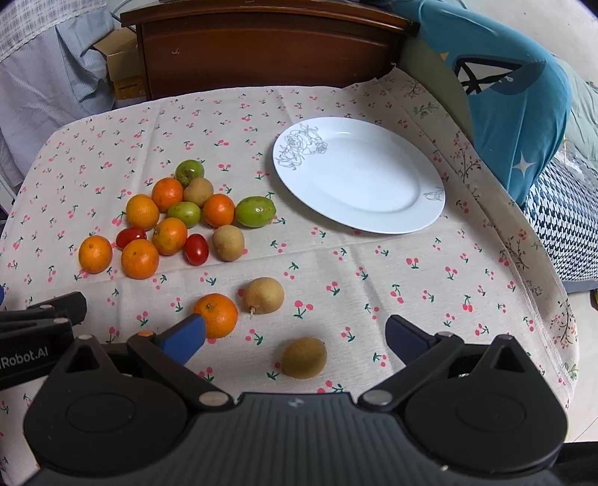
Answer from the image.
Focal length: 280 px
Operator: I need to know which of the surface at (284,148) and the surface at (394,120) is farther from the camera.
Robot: The surface at (394,120) is more distant.
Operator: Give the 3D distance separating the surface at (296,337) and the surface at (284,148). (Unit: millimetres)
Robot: Close to 208 mm.
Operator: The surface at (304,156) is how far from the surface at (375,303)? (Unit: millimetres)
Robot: Approximately 185 mm.
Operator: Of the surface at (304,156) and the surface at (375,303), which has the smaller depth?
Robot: That would be the surface at (375,303).
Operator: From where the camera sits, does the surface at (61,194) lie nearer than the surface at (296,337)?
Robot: No.
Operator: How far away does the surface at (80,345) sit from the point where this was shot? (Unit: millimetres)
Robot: 66 mm.
